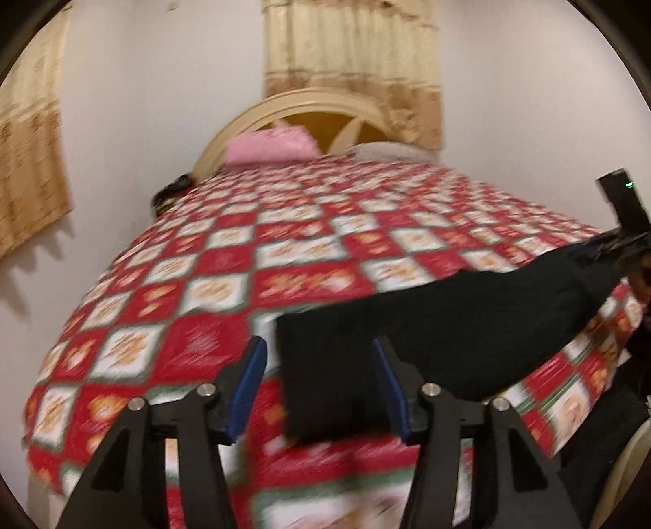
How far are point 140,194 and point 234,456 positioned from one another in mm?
1964

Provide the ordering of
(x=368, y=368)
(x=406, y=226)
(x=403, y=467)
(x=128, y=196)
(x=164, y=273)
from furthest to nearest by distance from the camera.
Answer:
(x=128, y=196), (x=406, y=226), (x=164, y=273), (x=368, y=368), (x=403, y=467)

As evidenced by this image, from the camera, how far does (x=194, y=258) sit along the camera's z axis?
38.1cm

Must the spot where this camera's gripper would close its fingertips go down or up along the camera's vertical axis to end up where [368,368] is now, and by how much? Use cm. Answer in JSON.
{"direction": "down", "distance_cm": 3.5}

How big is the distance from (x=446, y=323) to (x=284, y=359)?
0.155 metres

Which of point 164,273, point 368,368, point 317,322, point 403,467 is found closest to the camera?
point 403,467

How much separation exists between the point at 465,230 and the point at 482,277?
238 millimetres

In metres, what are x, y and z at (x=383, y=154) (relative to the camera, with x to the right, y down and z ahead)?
(0.418, -0.794, 1.430)

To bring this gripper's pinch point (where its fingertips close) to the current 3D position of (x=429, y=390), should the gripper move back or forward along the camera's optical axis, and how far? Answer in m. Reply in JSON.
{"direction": "back", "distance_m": 0.061}

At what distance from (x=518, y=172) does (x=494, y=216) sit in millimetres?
2133

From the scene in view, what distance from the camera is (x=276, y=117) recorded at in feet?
4.822

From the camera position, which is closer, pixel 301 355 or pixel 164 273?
pixel 301 355

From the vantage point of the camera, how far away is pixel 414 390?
0.074 metres

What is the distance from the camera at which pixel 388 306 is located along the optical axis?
9.48 inches

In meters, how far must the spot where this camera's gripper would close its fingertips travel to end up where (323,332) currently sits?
0.087

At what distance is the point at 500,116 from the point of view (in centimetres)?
152.4

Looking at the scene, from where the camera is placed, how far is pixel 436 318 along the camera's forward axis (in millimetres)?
221

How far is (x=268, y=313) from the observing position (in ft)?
0.869

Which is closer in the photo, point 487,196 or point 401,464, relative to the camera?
point 401,464

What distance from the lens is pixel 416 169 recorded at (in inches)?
45.85

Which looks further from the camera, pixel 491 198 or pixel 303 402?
pixel 491 198

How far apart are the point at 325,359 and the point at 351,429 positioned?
0.061 meters

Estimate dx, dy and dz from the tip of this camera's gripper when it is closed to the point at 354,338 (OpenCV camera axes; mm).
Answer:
(31, 17, 77)

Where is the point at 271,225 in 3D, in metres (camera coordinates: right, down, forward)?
(-0.094, -0.106, 0.490)

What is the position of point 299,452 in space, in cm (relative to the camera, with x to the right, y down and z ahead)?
(-1.3, 12.0, 14.1)

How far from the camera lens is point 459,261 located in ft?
1.148

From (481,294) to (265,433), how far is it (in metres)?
0.265
